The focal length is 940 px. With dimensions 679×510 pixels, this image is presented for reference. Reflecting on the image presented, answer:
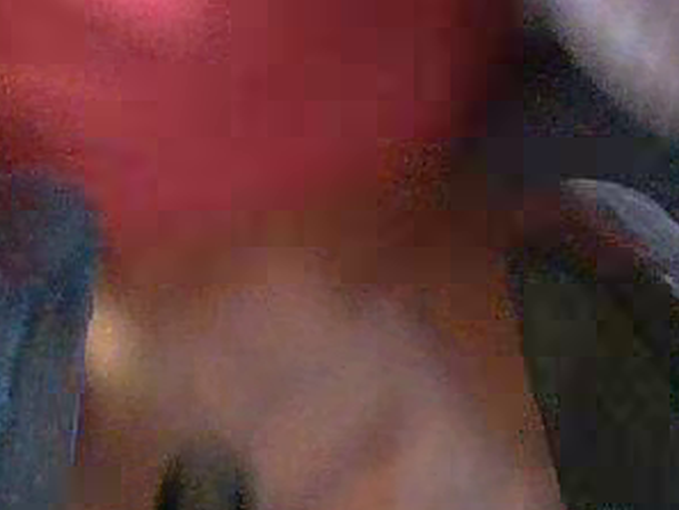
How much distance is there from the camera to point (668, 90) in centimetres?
41.0

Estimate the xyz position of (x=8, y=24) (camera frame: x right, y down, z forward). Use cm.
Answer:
(-14.0, -9.7, 36.5)

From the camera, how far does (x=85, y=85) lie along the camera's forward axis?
401 millimetres

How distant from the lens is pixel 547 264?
0.316 ft

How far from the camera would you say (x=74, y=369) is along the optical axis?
0.284ft

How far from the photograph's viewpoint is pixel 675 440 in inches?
2.86

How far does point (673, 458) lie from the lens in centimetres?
7.3

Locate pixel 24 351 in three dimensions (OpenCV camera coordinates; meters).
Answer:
(-0.024, 0.007, 0.068)

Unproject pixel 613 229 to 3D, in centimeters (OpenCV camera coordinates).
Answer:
(2.5, -0.2, 8.8)

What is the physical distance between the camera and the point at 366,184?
73.4 centimetres

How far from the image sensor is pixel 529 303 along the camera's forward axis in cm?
10.1

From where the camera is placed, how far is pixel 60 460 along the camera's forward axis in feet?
0.27
